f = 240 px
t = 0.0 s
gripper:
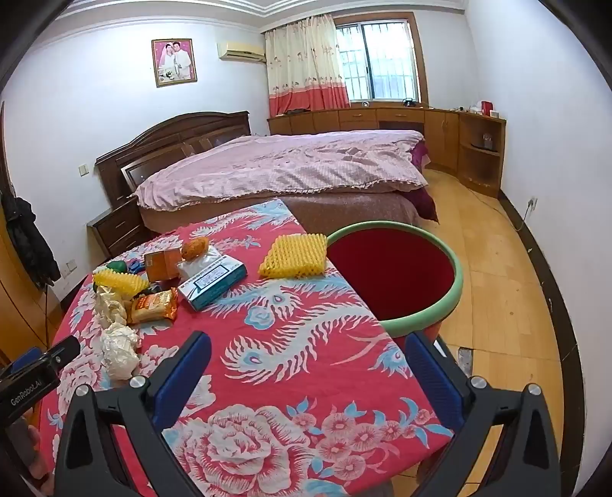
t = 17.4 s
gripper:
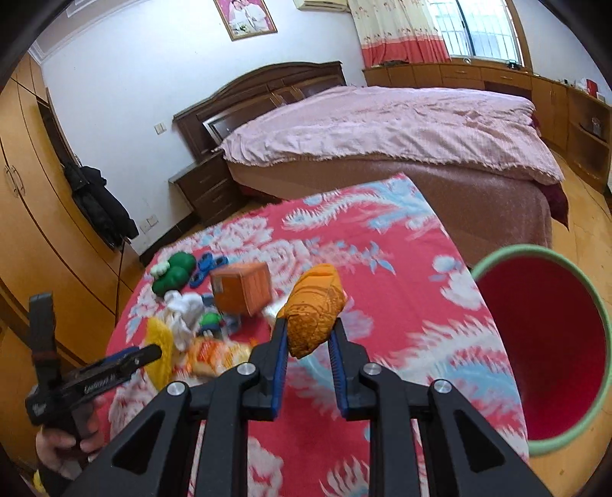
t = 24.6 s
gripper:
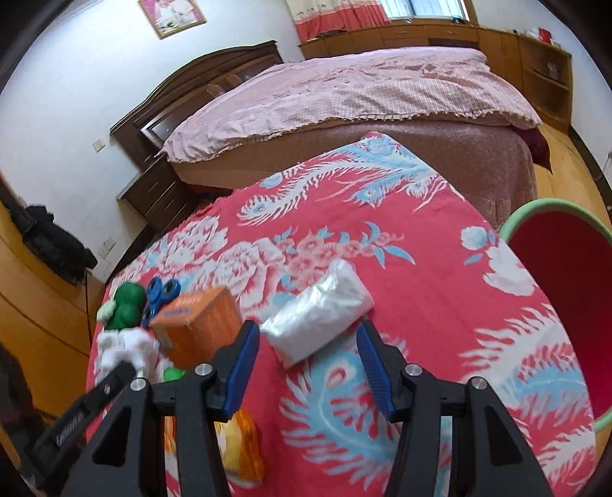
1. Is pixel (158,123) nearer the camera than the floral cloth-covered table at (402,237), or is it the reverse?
That's the floral cloth-covered table at (402,237).
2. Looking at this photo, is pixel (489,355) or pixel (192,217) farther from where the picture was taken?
My answer is pixel (192,217).
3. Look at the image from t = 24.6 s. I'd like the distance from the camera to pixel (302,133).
Pixel (302,133) sits about 67.5 cm away.
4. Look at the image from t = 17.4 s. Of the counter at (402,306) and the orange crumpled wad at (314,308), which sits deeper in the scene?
The counter.
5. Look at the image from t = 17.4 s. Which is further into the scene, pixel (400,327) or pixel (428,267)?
Pixel (428,267), it's more distant.
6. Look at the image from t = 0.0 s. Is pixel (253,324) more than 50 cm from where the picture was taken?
No.
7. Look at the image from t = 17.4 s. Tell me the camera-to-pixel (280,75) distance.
181.0 cm from the camera.
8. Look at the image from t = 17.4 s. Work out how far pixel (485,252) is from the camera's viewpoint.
Around 54.4 cm.
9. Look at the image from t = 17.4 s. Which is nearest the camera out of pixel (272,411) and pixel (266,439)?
That's pixel (272,411).
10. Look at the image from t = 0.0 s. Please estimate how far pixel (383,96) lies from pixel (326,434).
I'd say 382.3 cm.
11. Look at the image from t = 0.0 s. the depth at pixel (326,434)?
I'd estimate 14.0 cm.
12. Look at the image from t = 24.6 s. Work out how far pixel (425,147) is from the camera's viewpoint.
48.7 cm.
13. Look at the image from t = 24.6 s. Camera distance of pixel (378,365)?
The depth is 8.3 cm.
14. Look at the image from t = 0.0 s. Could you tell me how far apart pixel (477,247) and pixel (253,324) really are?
roughly 144.0 cm
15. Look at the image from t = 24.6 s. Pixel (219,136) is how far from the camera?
Approximately 95.3 cm.
